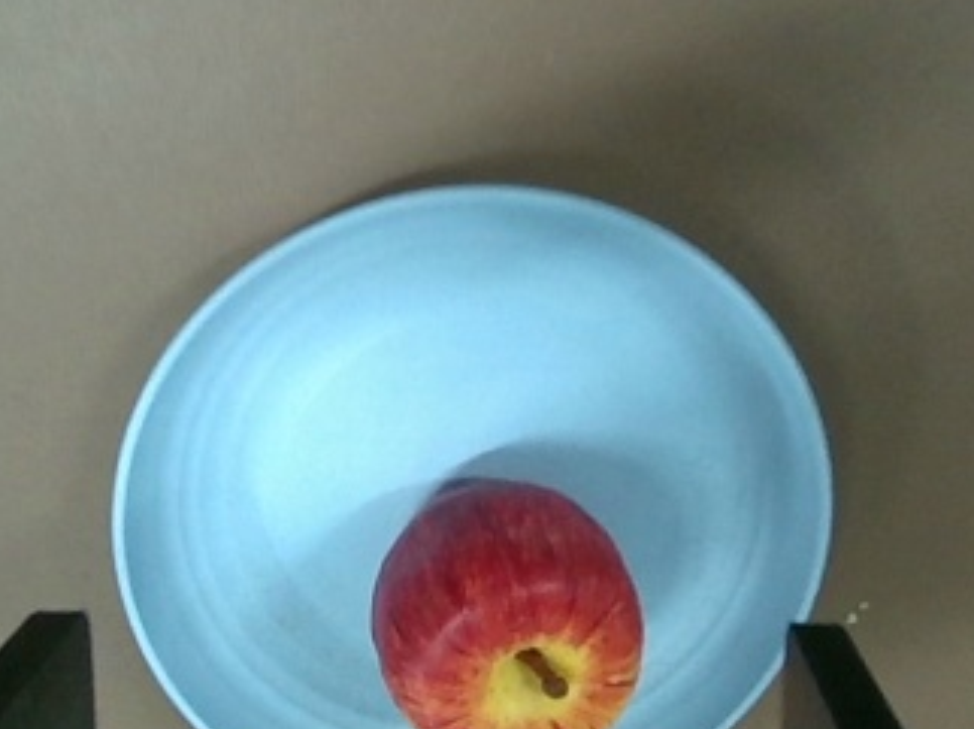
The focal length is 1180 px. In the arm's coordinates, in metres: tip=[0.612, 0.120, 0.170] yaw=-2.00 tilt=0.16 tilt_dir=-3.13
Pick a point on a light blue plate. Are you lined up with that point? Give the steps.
Light blue plate: pixel (428, 340)
Where the gripper would land: (436, 336)
Offset right in the picture ≈ -0.003 m
Offset up in the picture ≈ 0.000 m
Picture right, in the arm's axes = (cos(yaw), sin(yaw)) = (cos(-2.00), sin(-2.00)) = (-0.416, -0.909)
Picture up, in the arm's axes = (-sin(yaw), cos(yaw)) = (0.909, -0.416)
Move = offset right × picture right + offset up × picture up = -0.003 × (-0.416, -0.909) + 0.000 × (0.909, -0.416) = (0.001, 0.003) m
New position = tip + move = (0.612, 0.120) + (0.001, 0.003) = (0.613, 0.123) m
Length of the move = √(0.001² + 0.003²) = 0.003 m
Lined up (within 0.02 m)? 0.003 < 0.02, so yes
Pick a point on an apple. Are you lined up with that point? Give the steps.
Apple: pixel (509, 630)
Where the gripper would land: (436, 336)
Offset right in the picture ≈ 0.016 m
Offset up in the picture ≈ -0.059 m
Picture right, in the arm's axes = (cos(yaw), sin(yaw)) = (cos(-2.00), sin(-2.00)) = (-0.416, -0.909)
Picture up, in the arm's axes = (-sin(yaw), cos(yaw)) = (0.909, -0.416)
Move = offset right × picture right + offset up × picture up = 0.016 × (-0.416, -0.909) + (-0.059) × (0.909, -0.416) = (-0.060, 0.010) m
New position = tip + move = (0.612, 0.120) + (-0.060, 0.010) = (0.552, 0.130) m
Length of the move = √((-0.060)² + 0.010²) = 0.061 m
Lined up (within 0.02 m)? 0.061 ≥ 0.02, so no
